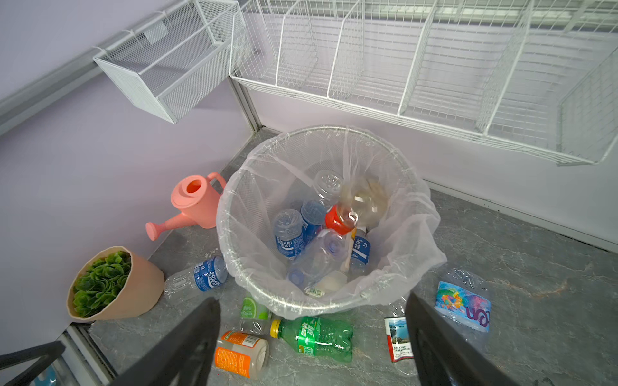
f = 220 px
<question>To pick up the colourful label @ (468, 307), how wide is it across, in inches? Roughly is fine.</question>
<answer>2 inches</answer>
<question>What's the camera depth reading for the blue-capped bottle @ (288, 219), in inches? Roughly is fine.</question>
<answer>17 inches</answer>
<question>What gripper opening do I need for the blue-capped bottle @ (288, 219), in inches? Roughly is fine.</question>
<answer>2 inches</answer>
